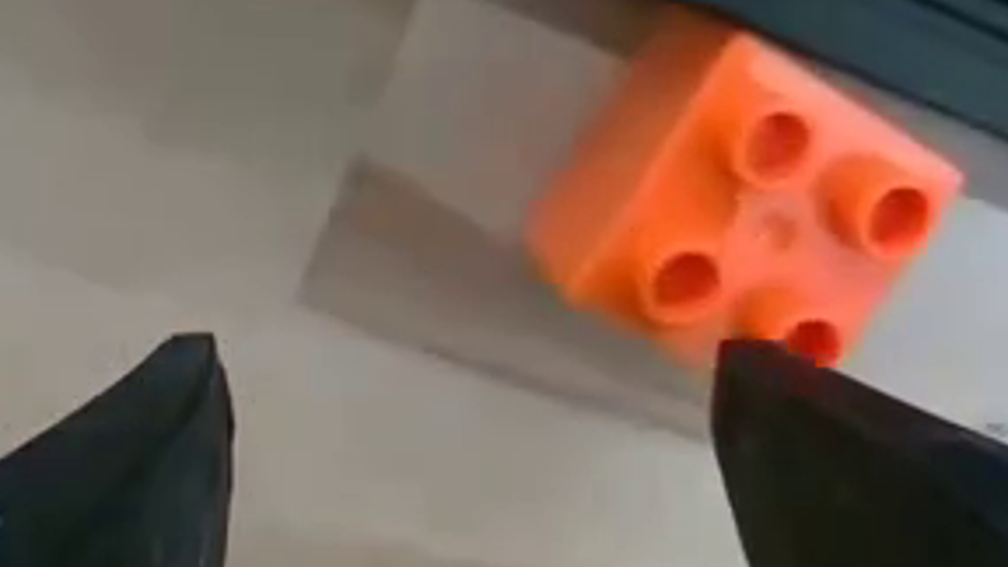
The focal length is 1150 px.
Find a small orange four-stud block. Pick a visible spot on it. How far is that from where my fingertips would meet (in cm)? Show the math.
Where the fingertips would meet: at (498, 390), depth: about 10.9 cm
Small orange four-stud block: at (750, 204), depth: about 12.0 cm
Ahead = object depth - fingertip depth = 12.0 - 10.9 = 1.1 cm
Right of the fingertips: about 2.8 cm
Down from the fingertips: about -1.8 cm
Straight-line distance = sqrt(ahead^2 + right^2 + down^2) = sqrt(1.1^2 + 2.8^2 + (-1.8)^2) = 3.5 cm
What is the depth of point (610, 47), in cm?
13.3
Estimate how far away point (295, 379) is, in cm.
14.0
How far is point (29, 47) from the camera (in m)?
0.122
